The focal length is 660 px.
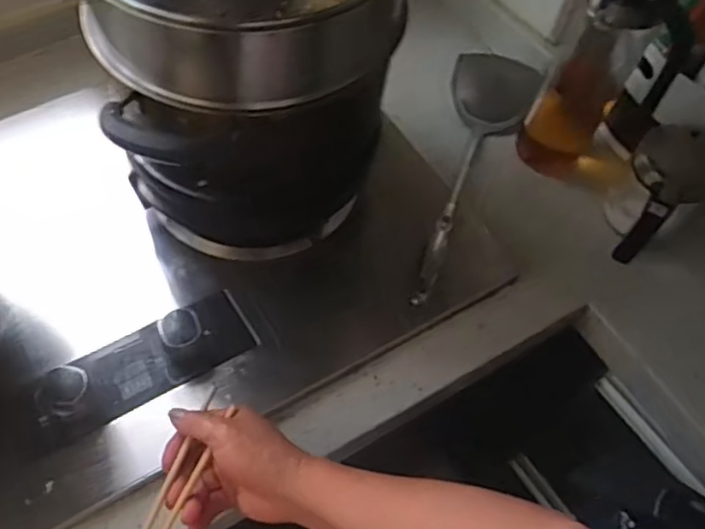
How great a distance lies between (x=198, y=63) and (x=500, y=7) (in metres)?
0.45

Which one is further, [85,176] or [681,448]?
[85,176]

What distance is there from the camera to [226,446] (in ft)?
1.56

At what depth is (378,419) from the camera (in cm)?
57.8

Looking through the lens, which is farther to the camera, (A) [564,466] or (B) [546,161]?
(A) [564,466]

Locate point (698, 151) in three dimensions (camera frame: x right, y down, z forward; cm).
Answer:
(30.1, -9.8, 63.6)

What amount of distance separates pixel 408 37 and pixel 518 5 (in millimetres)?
166

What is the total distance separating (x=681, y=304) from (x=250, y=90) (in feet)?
1.55

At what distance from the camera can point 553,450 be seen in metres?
0.98

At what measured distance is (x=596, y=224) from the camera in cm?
72.3

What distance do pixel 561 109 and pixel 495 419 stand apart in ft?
1.73

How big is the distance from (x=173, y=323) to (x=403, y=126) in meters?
0.35

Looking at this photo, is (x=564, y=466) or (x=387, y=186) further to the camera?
(x=564, y=466)

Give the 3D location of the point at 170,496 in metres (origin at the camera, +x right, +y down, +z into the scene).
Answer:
(-0.137, 0.175, 0.478)

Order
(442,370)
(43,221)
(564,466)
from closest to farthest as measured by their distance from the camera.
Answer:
(442,370) → (43,221) → (564,466)

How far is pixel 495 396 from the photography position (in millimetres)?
1023

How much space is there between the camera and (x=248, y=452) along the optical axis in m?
0.47

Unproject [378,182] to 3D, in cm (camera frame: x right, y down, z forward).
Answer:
(2.4, -8.5, 71.4)

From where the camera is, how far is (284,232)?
1.998 feet

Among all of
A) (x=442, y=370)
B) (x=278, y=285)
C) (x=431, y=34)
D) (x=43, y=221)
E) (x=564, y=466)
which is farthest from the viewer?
(x=564, y=466)

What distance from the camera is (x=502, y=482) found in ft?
3.46

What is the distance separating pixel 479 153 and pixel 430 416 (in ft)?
1.68

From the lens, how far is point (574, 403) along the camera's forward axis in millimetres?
933
